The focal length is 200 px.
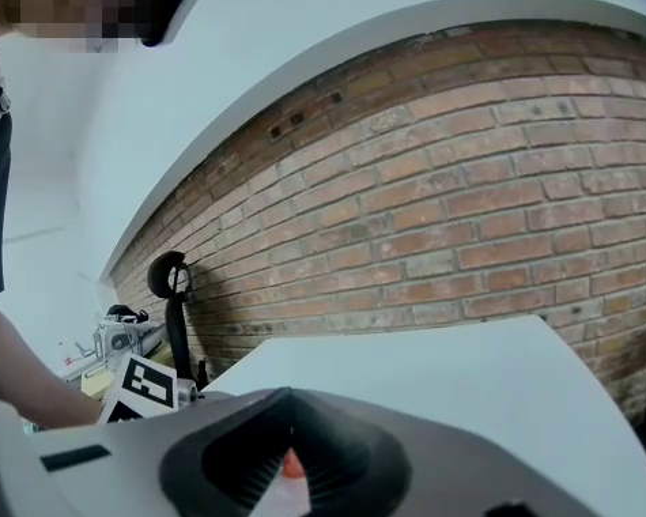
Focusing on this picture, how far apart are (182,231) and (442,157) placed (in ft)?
3.102

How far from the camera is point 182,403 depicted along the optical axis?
159mm

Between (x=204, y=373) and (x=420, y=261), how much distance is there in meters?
0.895

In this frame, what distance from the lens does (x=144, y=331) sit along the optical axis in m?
0.784

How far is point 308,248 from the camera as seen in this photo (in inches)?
22.35

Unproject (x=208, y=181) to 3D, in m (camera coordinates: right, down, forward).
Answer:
(-0.407, -0.291, 0.679)

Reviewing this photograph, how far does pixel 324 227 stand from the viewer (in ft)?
1.773

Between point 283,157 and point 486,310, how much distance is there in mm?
643

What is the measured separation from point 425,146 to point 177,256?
2.620 feet

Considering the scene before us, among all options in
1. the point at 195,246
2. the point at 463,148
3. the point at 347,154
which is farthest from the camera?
the point at 195,246

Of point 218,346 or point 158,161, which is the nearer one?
point 158,161

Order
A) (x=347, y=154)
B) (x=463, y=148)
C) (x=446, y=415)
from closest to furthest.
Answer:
1. (x=446, y=415)
2. (x=463, y=148)
3. (x=347, y=154)

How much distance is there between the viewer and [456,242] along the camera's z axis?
0.421 metres

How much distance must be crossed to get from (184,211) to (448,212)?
0.919 meters

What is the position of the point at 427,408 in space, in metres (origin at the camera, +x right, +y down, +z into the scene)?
(0.160, 0.214, 0.239)

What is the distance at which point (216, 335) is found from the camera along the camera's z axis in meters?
0.811

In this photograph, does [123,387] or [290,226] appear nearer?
[123,387]

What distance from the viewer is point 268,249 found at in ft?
2.037

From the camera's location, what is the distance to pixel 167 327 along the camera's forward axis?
460 millimetres

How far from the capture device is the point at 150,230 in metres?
0.912

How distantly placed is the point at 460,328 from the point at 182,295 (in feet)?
2.706

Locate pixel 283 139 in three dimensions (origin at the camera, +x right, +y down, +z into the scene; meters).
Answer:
(-0.104, -0.335, 0.543)

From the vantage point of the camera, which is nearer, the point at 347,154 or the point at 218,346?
the point at 347,154
